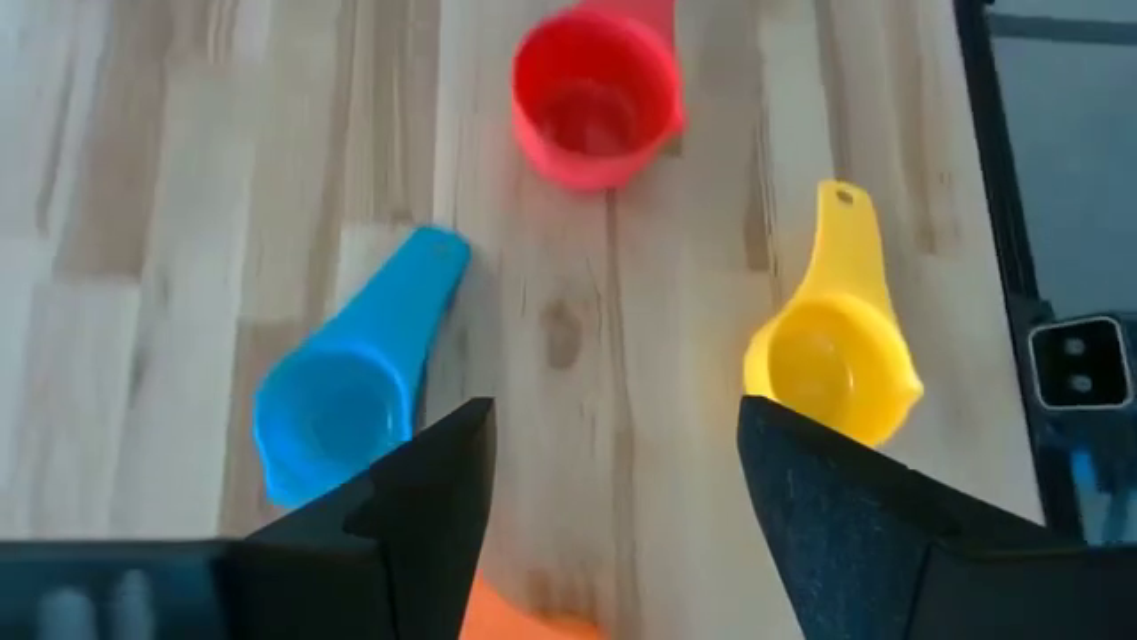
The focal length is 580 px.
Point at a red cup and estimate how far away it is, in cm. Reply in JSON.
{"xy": [597, 91], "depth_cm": 30.8}
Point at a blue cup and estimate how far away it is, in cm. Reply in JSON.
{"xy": [333, 415], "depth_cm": 25.2}
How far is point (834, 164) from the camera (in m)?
0.325
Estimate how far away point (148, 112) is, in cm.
28.2
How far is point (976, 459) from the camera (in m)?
0.299
